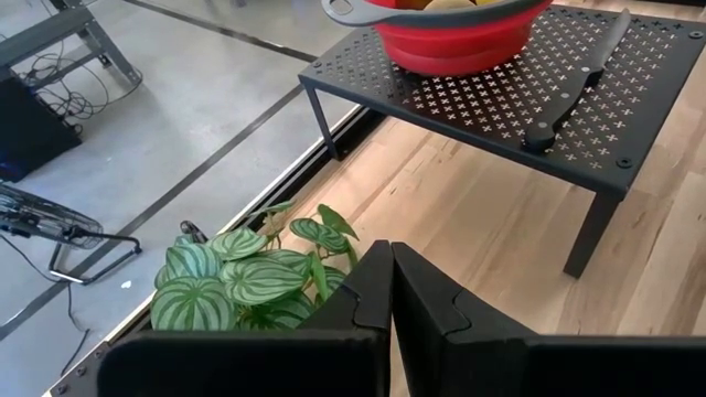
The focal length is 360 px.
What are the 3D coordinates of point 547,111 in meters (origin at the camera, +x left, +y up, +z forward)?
(-0.148, 0.069, 0.272)

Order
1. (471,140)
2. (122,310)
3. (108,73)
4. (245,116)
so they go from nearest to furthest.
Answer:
(471,140), (122,310), (245,116), (108,73)

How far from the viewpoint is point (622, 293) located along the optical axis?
31.6cm

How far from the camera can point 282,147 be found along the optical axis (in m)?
1.885

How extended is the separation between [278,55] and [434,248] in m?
2.463

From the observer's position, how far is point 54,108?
237.0 centimetres

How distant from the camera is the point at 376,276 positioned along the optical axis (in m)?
0.080

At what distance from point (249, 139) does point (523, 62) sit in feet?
6.014

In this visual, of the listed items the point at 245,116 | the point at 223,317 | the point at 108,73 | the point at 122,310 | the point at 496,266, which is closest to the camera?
the point at 223,317

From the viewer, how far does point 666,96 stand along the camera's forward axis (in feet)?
0.882

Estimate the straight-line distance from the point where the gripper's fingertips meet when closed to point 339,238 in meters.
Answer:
0.226

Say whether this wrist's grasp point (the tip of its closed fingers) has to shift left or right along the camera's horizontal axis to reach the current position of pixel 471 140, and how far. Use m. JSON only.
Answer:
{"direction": "right", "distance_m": 0.084}

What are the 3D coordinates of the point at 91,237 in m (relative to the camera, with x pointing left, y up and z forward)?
(1.054, -0.145, 1.413)

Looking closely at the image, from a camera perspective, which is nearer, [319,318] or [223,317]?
[319,318]

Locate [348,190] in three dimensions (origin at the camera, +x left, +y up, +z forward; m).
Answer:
(0.009, 0.014, 0.454)

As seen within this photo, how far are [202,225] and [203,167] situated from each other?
1.359ft

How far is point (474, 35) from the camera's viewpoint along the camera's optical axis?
0.894ft

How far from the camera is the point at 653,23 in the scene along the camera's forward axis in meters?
0.323

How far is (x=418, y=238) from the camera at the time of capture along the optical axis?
15.41 inches

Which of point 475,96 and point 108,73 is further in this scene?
point 108,73

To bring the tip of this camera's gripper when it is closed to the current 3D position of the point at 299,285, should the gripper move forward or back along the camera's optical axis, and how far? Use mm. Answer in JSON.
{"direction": "forward", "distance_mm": 150}

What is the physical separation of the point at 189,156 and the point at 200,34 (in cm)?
155.8

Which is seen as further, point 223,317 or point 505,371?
point 223,317

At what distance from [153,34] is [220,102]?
61.07 inches

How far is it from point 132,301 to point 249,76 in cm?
159.6

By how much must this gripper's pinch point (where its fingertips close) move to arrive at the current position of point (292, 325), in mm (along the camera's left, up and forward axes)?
(53, -67, 136)

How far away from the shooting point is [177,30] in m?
3.150
